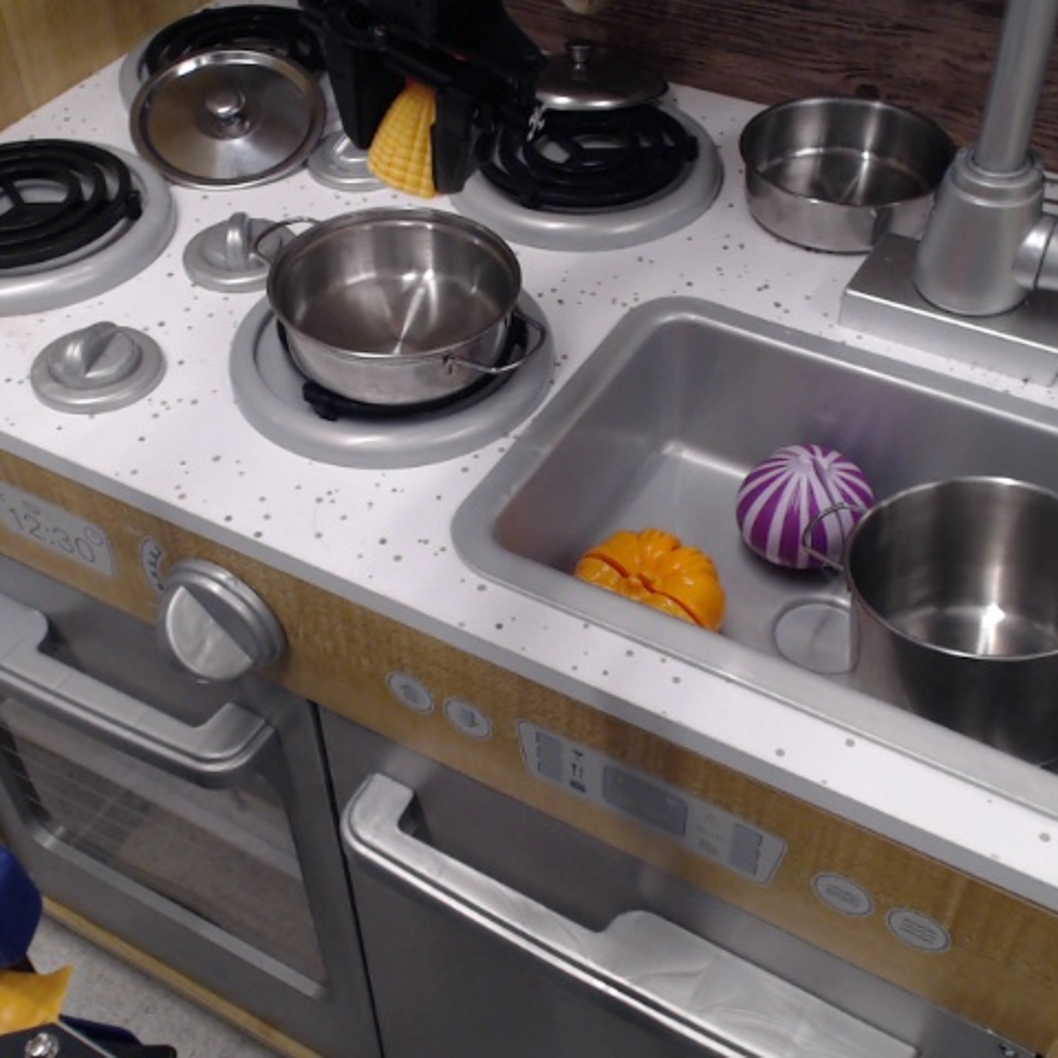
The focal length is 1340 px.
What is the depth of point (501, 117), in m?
0.47
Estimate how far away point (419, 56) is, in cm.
47.8
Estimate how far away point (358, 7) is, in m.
0.47
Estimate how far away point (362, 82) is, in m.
0.50
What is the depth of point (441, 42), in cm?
45.6
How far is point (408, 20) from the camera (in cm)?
45.5
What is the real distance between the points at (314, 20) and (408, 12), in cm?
5.8
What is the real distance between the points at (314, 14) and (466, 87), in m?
0.07
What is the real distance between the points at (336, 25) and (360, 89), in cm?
2.6
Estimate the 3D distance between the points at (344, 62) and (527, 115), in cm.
7.3
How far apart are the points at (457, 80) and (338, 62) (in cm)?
4.7
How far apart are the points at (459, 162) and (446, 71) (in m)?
0.03
